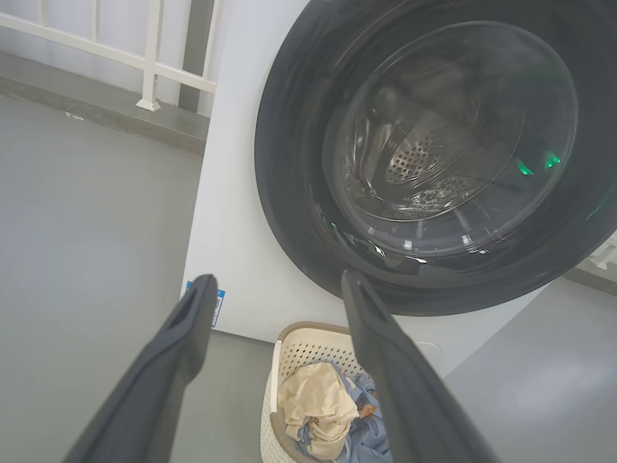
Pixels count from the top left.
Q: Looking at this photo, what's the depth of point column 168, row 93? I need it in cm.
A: 99.6 cm
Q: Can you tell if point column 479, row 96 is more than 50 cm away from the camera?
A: nope
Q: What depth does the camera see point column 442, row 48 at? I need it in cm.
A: 34.2 cm
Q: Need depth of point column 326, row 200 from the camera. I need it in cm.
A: 42.6 cm
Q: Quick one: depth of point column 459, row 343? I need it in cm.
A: 62.5 cm
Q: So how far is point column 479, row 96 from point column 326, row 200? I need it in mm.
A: 226 mm
